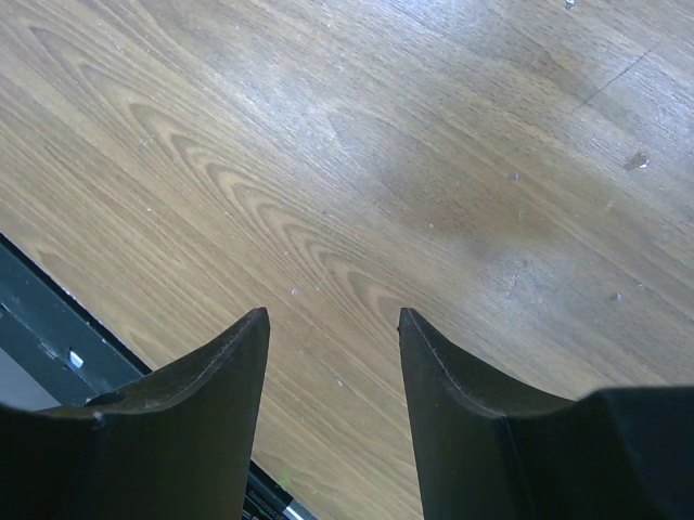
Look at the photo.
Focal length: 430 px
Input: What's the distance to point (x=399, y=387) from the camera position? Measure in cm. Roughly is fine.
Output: 25 centimeters
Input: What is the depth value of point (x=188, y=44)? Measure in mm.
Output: 233 millimeters
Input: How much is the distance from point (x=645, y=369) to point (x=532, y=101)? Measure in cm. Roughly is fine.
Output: 13 centimeters
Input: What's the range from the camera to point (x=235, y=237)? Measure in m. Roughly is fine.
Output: 0.26 meters
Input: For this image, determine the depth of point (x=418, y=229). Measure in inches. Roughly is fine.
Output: 9 inches
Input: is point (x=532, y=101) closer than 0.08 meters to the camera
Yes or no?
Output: No
